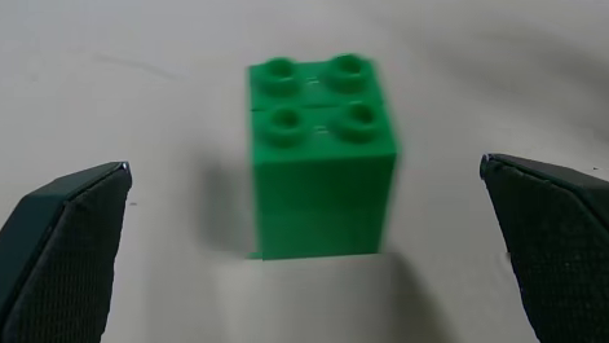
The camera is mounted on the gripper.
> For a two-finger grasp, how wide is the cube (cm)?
2.8 centimeters
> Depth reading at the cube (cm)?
10.0 centimeters
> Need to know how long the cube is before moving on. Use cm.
4.6 centimeters
